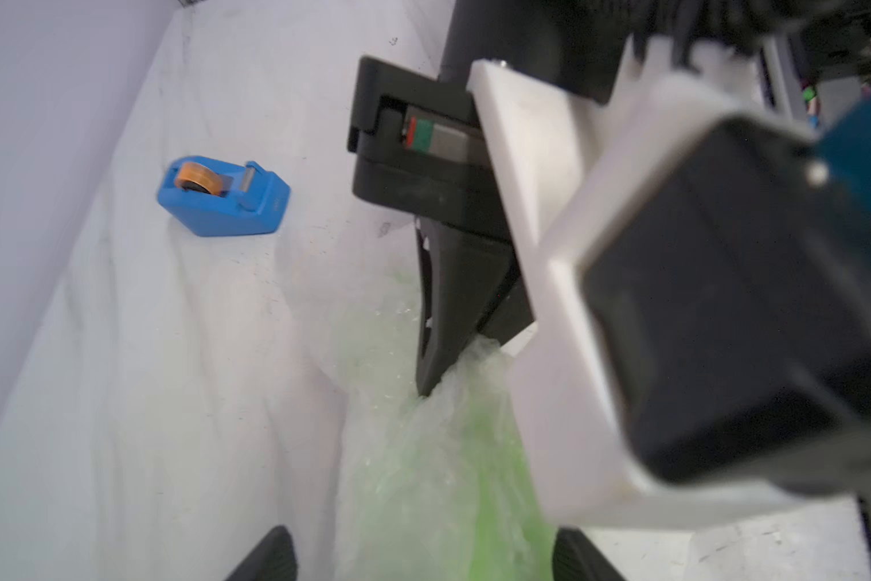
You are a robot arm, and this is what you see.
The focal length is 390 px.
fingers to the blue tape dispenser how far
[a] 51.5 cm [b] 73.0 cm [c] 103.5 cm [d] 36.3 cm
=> [d]
